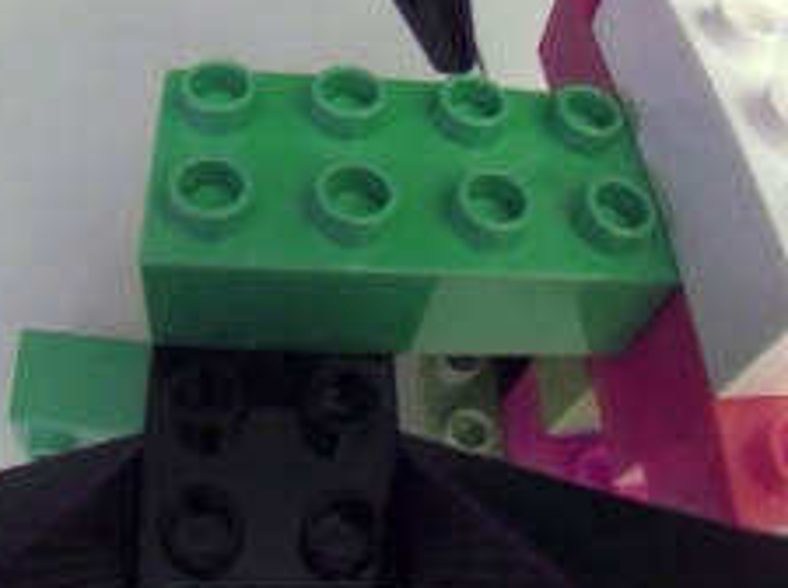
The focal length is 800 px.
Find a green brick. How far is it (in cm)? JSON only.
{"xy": [386, 215], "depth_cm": 8.9}
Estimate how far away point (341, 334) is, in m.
0.099
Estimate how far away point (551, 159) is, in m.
0.100
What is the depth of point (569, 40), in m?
0.124
